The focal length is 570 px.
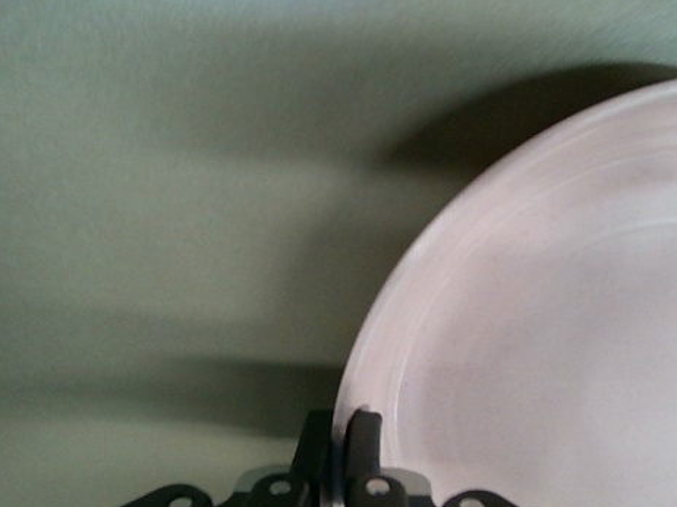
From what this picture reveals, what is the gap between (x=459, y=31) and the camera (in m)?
0.135

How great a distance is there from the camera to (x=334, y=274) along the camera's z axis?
0.159m

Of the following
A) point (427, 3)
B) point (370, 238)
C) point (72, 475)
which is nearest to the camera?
point (427, 3)

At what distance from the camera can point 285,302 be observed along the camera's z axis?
0.162m

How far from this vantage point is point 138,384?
0.561 ft

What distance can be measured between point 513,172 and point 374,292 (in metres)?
0.051

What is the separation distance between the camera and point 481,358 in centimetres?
16.9

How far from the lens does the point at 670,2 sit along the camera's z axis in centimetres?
13.2

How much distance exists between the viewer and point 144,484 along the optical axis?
18.5 centimetres

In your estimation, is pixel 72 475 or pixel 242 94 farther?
pixel 72 475

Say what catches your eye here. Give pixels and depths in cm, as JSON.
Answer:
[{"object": "pink plate", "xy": [608, 362], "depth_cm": 17.1}]

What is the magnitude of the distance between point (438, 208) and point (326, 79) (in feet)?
0.147

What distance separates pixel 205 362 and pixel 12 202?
0.066 m

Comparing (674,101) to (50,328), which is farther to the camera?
(50,328)

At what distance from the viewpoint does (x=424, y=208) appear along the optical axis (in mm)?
152

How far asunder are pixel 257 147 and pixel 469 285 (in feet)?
0.227

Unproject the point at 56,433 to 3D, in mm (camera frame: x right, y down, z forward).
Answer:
(-85, 54, 177)

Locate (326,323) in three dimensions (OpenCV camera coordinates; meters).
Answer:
(-0.003, 0.020, 0.165)
